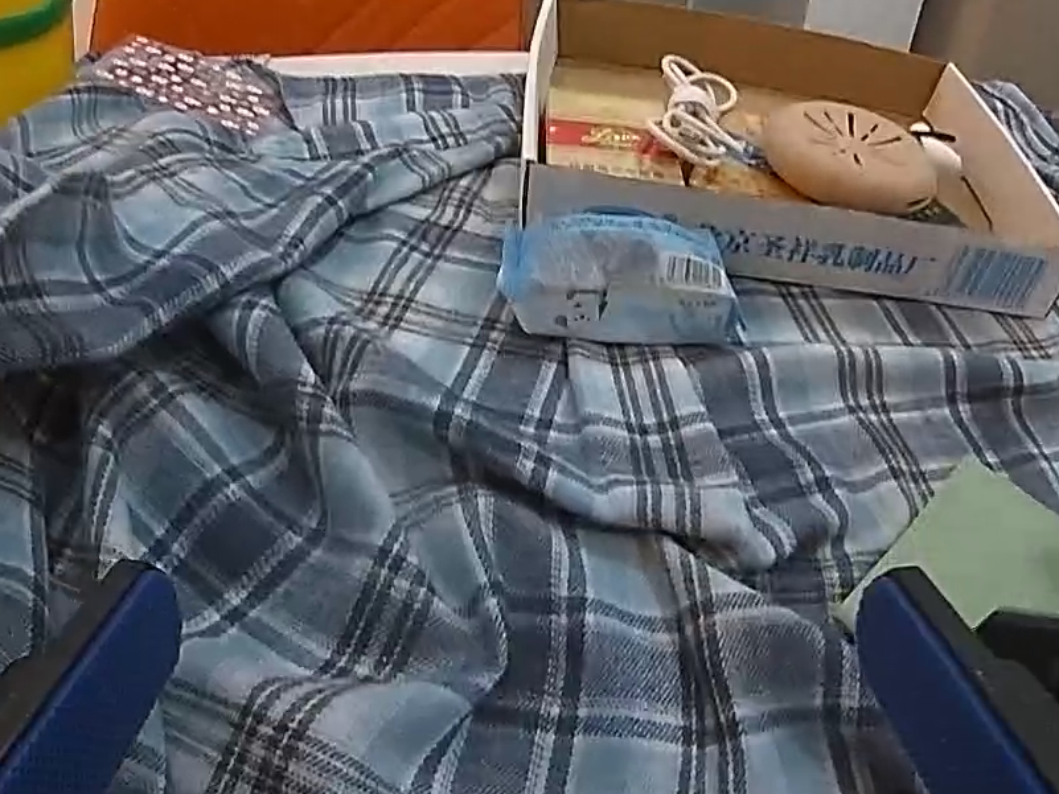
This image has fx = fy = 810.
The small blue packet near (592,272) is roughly 4 cm across.
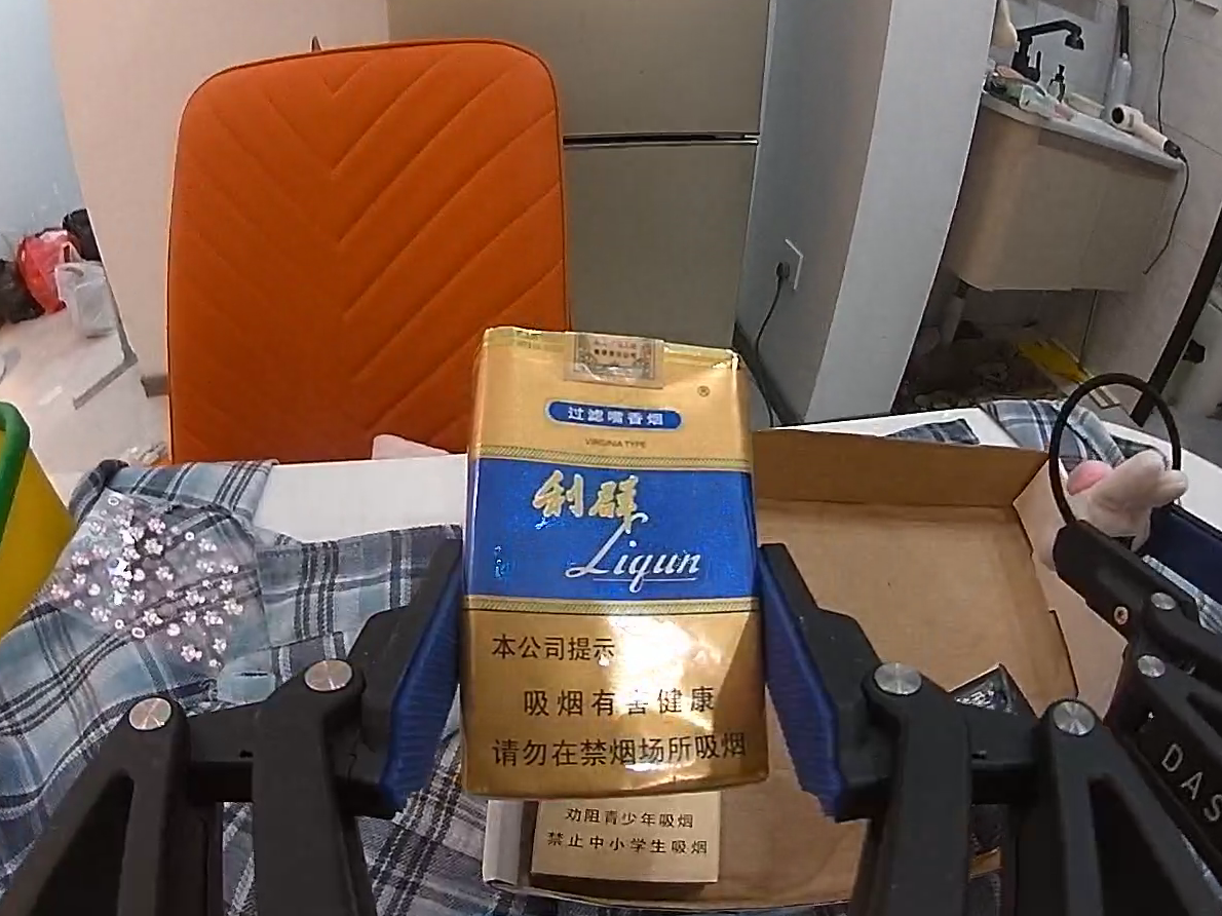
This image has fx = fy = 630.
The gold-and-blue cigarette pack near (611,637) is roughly 5 cm across.
